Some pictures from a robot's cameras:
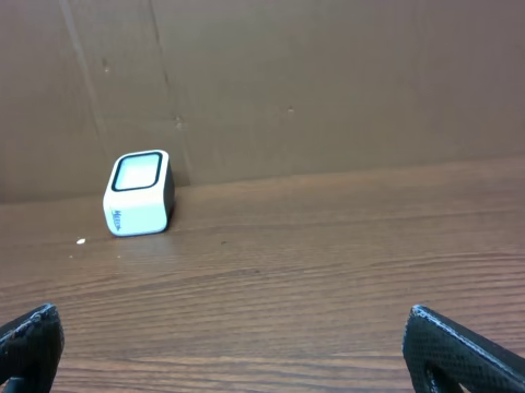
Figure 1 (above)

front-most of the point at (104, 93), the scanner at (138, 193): scanner at (138, 193)
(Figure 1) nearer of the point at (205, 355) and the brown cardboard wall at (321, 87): point at (205, 355)
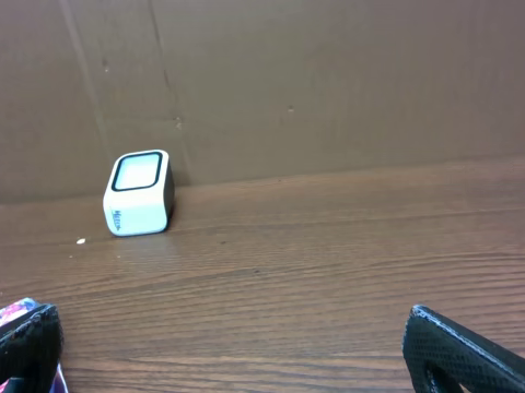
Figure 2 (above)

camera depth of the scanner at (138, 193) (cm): 49
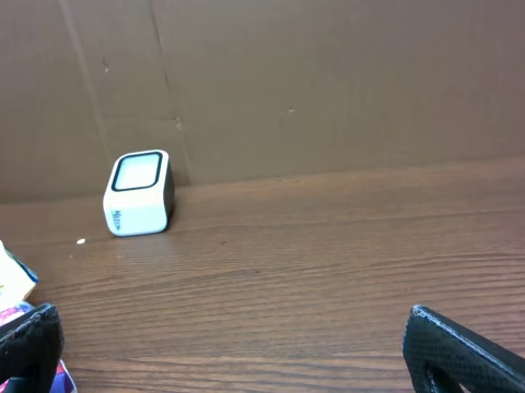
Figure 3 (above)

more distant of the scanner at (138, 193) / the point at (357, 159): point at (357, 159)
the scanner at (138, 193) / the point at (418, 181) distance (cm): 42
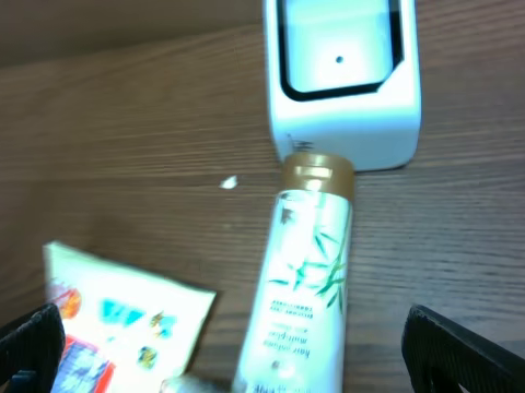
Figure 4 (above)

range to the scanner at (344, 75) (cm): 22
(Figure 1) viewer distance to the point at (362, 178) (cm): 60
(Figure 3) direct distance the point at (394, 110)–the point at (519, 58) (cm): 18
